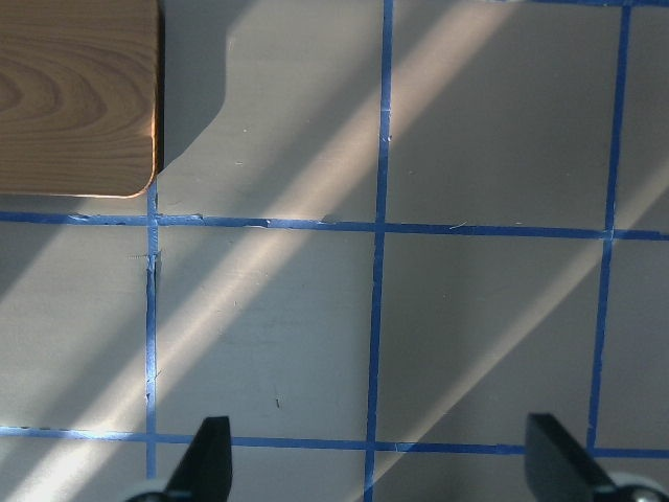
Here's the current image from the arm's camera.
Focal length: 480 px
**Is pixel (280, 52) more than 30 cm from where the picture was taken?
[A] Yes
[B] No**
[A]

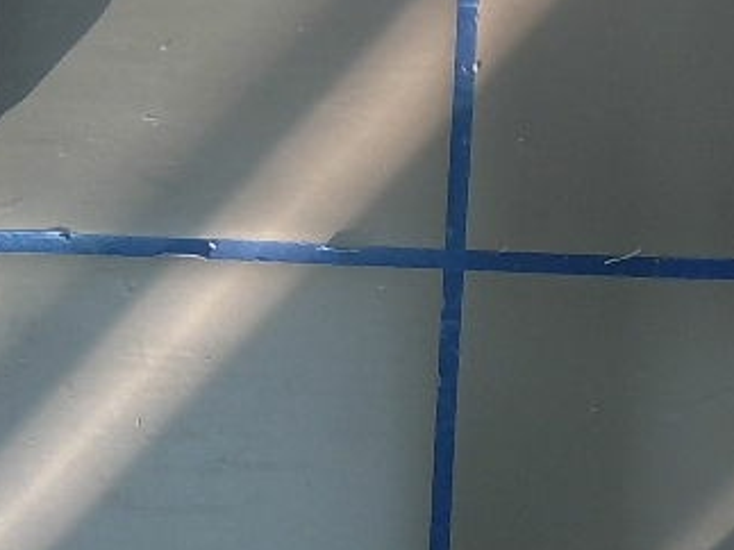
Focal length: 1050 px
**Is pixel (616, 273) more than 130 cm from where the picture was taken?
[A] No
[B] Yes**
[A]

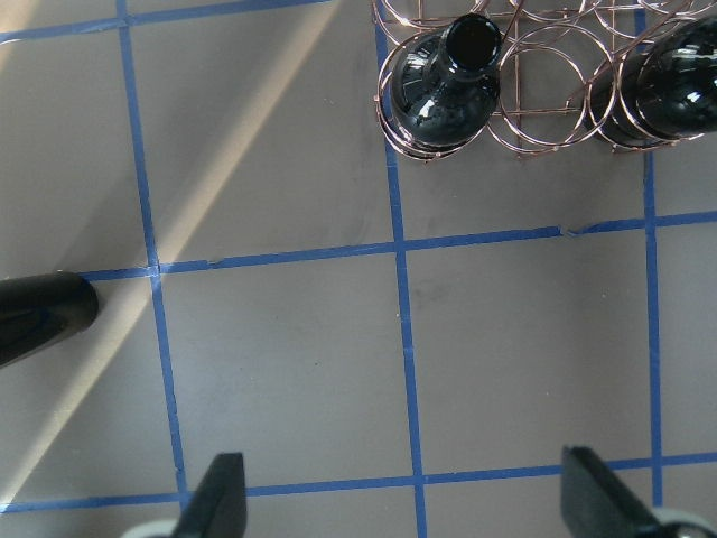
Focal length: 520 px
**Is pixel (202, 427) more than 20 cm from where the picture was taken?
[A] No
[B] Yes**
[B]

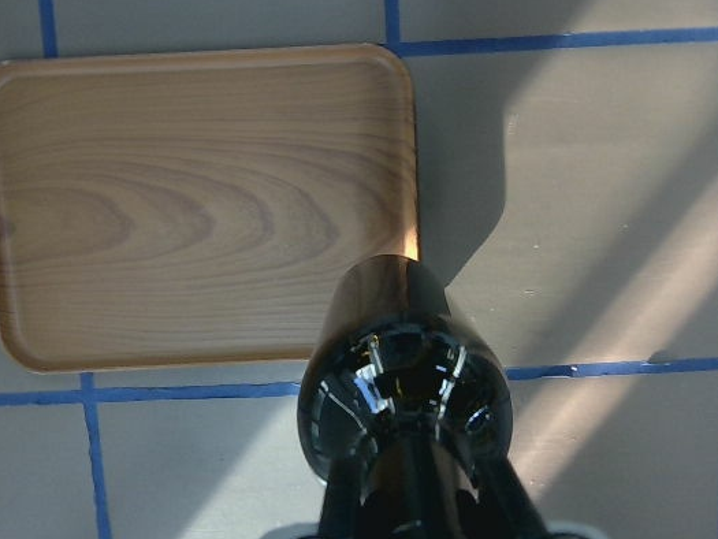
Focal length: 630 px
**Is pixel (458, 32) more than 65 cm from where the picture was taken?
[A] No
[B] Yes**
[A]

